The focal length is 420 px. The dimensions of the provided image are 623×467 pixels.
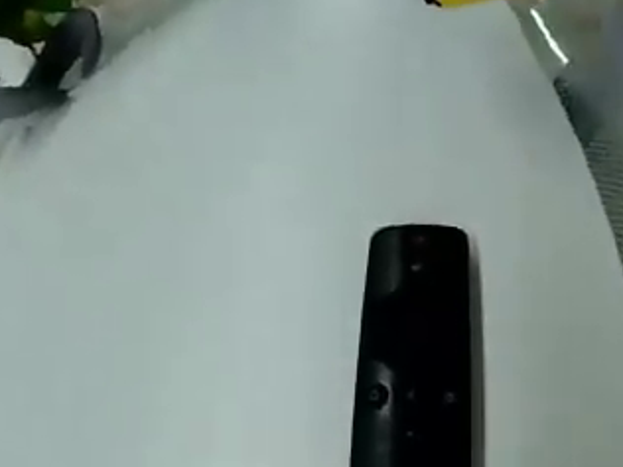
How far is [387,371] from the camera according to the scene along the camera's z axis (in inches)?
4.71

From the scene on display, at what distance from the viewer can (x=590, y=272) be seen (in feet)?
0.47

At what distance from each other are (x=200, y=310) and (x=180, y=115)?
0.17m

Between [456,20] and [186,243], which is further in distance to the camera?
[456,20]

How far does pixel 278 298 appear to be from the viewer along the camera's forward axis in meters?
0.17

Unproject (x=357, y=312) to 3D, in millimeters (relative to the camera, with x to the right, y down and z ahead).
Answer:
(18, 31, 159)

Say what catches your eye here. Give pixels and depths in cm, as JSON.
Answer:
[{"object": "white table", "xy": [119, 363], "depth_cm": 17.6}, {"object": "remote control", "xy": [413, 422], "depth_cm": 10.9}]

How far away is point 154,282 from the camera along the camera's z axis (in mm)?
197

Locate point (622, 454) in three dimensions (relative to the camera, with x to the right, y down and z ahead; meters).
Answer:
(0.106, 0.072, 0.099)

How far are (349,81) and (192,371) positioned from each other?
0.633 feet

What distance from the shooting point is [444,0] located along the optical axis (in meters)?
0.17

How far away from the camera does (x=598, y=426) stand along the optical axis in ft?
0.35

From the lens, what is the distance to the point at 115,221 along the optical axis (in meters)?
0.24

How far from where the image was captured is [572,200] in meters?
0.17

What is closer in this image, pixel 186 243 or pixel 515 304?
pixel 515 304

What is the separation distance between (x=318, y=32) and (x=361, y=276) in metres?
0.24

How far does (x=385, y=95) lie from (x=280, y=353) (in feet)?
0.54

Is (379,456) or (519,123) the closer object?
(379,456)
